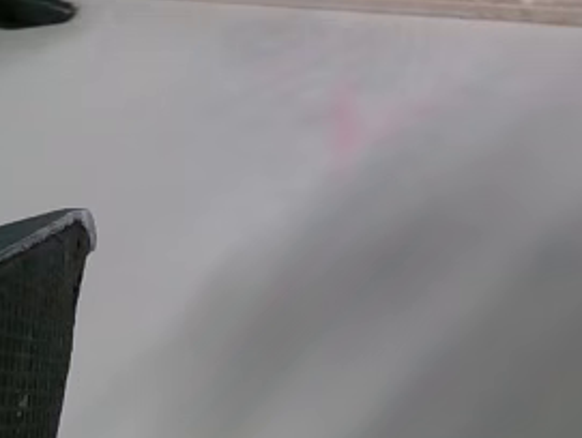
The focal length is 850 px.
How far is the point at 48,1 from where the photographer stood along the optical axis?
0.755 feet

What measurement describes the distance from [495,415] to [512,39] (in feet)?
0.29

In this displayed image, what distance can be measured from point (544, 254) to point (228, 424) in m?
0.07

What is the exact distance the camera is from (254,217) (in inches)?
7.07

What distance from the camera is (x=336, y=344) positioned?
159 millimetres

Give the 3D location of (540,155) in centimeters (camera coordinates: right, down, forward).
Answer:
(5.0, -1.3, 17.0)

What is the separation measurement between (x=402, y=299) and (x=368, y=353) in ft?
0.04

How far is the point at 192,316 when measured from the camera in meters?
0.17

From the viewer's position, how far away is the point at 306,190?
7.10 inches

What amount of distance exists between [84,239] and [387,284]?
0.07 meters

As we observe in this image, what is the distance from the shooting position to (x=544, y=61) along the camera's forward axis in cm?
18.3

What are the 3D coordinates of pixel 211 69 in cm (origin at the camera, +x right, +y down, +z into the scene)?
(-1.9, -3.7, 20.8)

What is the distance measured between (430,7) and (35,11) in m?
0.11

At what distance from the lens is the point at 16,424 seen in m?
0.08

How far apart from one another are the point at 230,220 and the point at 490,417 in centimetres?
6.9

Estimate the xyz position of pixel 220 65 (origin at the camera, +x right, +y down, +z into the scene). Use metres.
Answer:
(-0.017, -0.038, 0.208)

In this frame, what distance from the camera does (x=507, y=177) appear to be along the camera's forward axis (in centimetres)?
16.9

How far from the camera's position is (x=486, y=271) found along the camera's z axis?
0.16 metres
